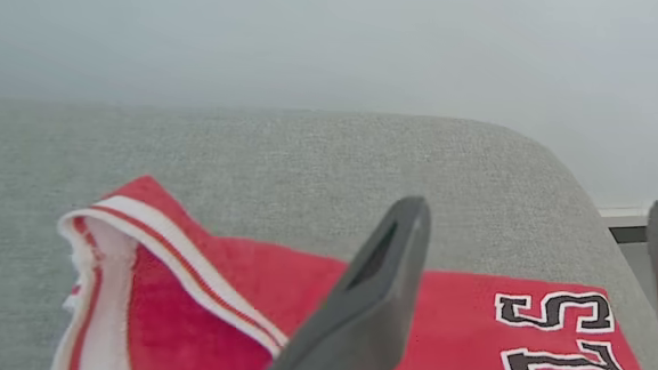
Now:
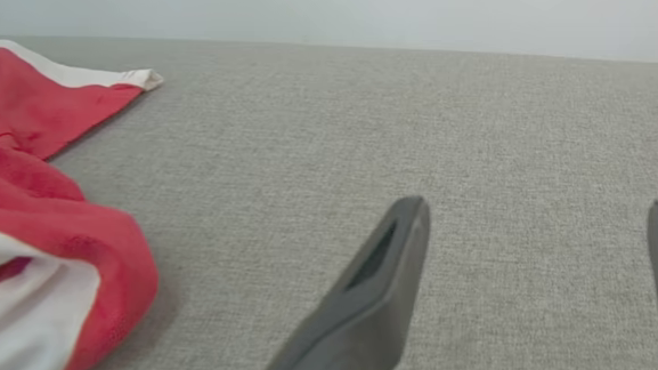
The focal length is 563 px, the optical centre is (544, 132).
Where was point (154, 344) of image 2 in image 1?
out of view
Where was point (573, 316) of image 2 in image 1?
out of view
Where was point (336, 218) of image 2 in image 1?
out of view
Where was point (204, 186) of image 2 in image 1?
out of view
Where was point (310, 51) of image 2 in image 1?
out of view
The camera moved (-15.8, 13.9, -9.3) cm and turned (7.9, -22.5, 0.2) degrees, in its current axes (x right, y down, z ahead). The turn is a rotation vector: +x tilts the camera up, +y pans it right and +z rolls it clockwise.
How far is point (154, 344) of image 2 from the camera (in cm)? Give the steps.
In image 1: out of view, so can't triangulate
Depth ≈ 19.2 cm
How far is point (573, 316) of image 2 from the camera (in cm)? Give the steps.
In image 1: out of view, so can't triangulate
Depth ≈ 20.7 cm
